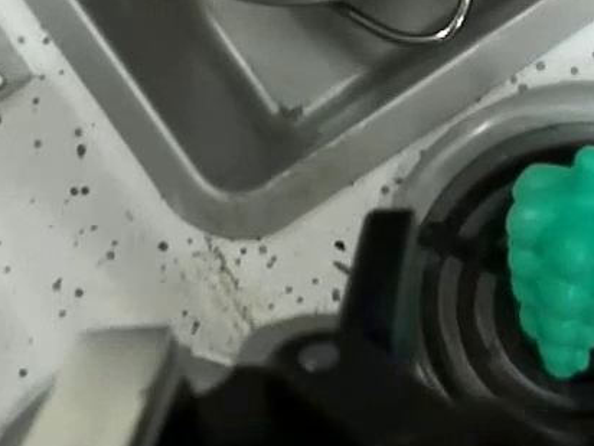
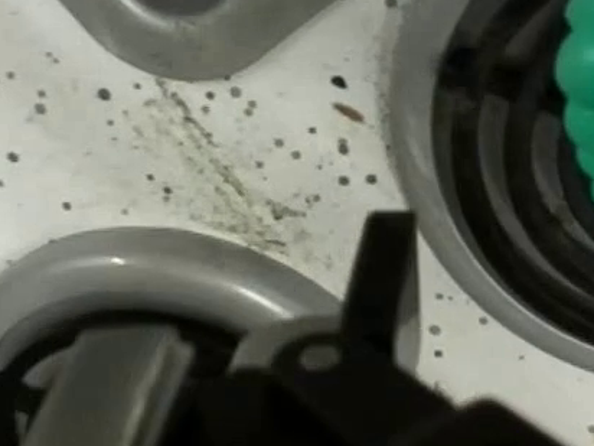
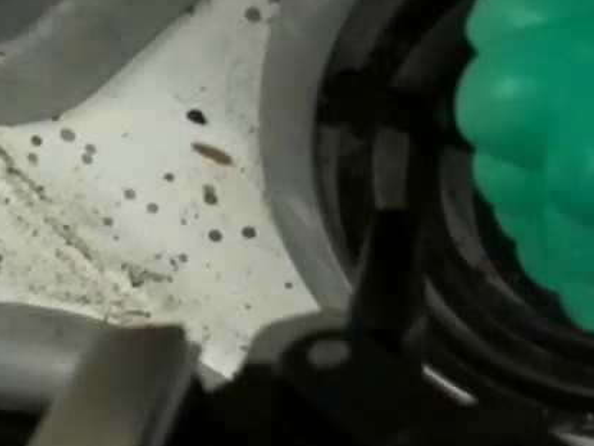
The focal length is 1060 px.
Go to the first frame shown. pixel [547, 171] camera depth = 26.9cm.
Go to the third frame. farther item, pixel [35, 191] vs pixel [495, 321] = Pixel [35, 191].
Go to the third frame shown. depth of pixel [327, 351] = 11.8cm.
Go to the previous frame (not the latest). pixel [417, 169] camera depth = 23.0cm.
